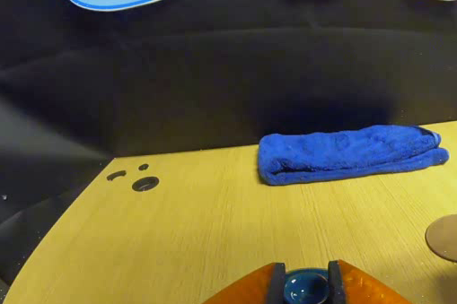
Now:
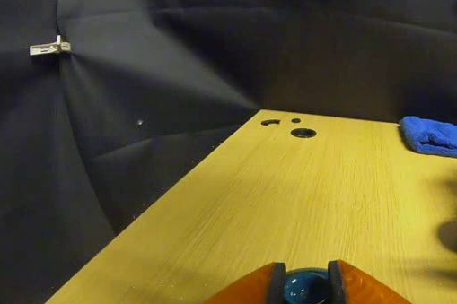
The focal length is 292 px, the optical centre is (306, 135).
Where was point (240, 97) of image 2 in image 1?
[88, 151]
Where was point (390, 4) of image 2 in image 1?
[203, 12]
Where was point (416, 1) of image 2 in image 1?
out of view
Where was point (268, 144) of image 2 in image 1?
[106, 205]
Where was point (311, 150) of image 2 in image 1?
[147, 205]
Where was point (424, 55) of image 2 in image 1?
[256, 62]
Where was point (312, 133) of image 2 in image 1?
[155, 181]
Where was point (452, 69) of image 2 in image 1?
[297, 71]
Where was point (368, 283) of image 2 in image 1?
on the gripper
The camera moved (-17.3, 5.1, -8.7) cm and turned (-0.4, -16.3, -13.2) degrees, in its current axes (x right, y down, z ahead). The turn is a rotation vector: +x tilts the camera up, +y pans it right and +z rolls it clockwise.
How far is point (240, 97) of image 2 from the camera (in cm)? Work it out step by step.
In image 1: (88, 151)
Lens distortion: too large to triangulate
Estimated depth ≈ 74.2 cm
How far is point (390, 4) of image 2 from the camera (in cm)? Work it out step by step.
In image 1: (203, 12)
Lens distortion: too large to triangulate
Estimated depth ≈ 53.9 cm
